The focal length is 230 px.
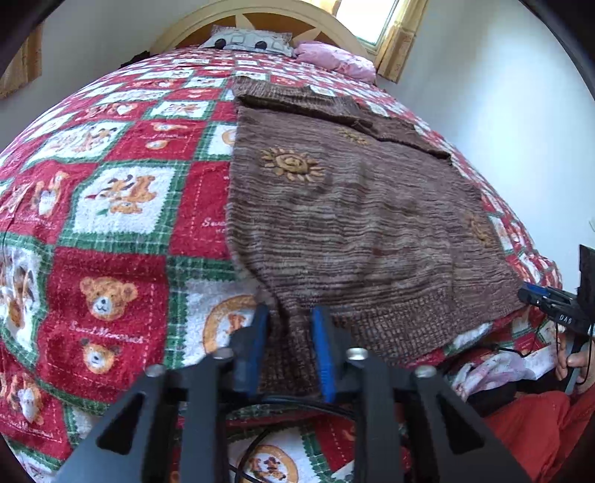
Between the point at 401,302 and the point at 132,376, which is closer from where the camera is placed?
the point at 132,376

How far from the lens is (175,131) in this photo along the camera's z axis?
0.625ft

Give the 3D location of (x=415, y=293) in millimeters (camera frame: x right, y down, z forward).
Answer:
(92, 30, 148)

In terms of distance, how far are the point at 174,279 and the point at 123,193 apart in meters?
0.08

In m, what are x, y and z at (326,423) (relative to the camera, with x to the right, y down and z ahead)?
(0.026, 0.124, 0.129)

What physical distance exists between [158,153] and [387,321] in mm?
223

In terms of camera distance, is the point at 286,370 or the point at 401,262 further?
the point at 401,262

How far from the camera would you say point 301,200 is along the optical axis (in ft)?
0.54

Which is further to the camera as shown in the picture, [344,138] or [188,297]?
[344,138]

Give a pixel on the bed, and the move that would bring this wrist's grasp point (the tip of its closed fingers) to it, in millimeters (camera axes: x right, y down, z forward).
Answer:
(112, 230), offset (-110, -48, -22)

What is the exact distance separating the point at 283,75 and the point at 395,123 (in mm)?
343

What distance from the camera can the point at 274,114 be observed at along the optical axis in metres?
0.27

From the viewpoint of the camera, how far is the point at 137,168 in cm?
14.5

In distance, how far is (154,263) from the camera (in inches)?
4.35

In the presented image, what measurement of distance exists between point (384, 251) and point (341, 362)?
106mm

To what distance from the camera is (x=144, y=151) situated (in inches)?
6.29

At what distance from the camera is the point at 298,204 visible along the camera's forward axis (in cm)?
16.1

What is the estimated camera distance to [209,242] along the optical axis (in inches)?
4.97
